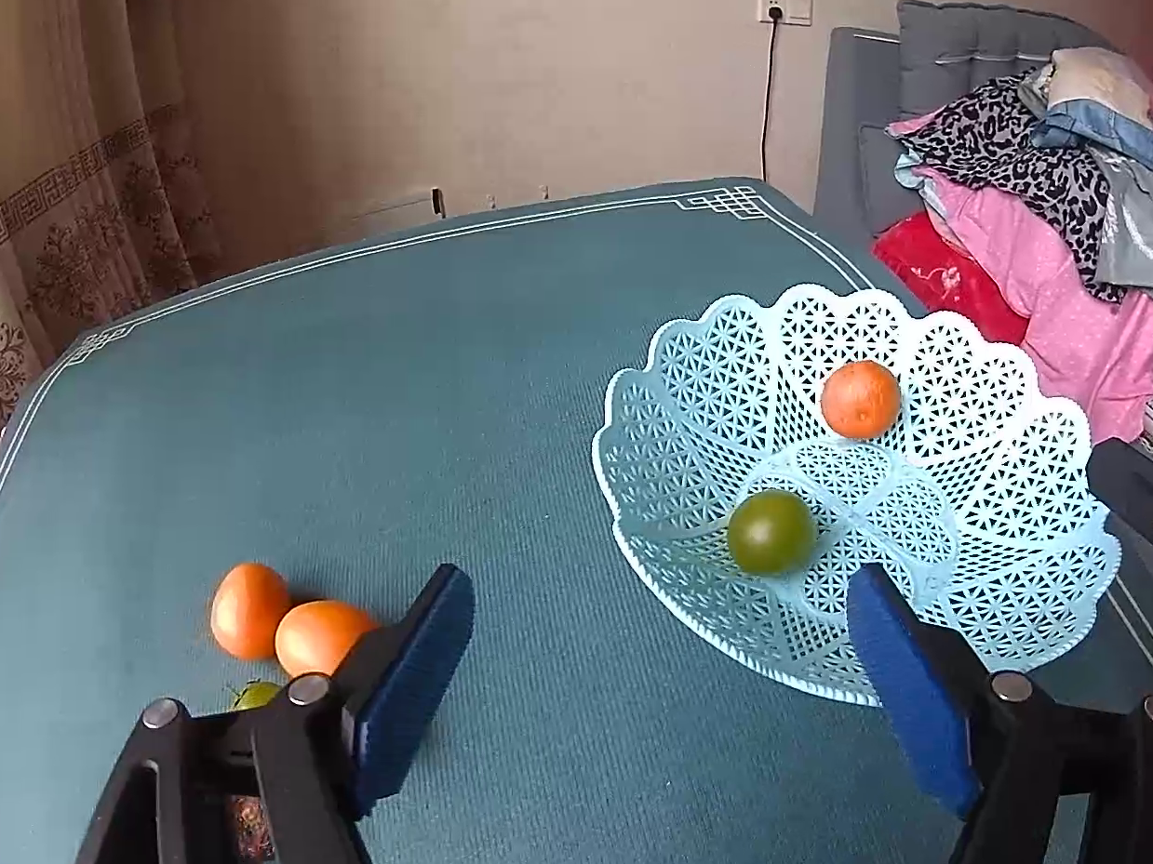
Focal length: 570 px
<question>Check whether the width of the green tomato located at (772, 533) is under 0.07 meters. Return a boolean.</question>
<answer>true</answer>
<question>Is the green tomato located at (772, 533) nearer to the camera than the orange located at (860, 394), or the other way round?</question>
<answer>green tomato</answer>
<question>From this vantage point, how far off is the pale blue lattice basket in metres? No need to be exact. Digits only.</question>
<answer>0.24</answer>
